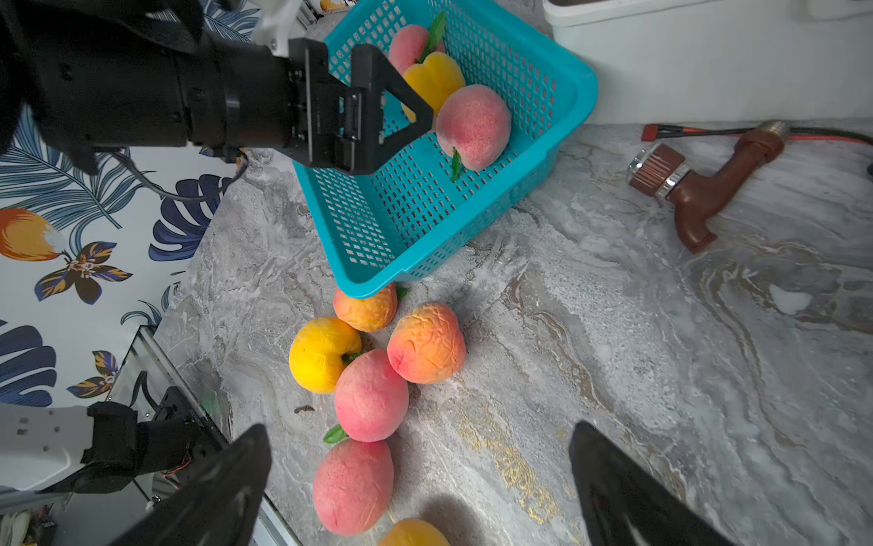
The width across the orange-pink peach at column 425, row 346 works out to 6.9cm.
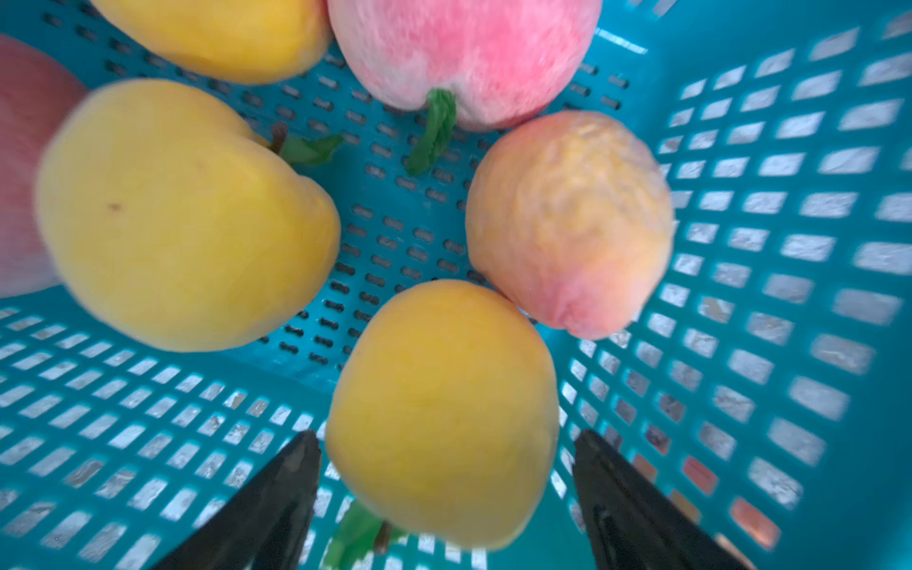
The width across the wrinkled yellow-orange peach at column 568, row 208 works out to 6.3cm.
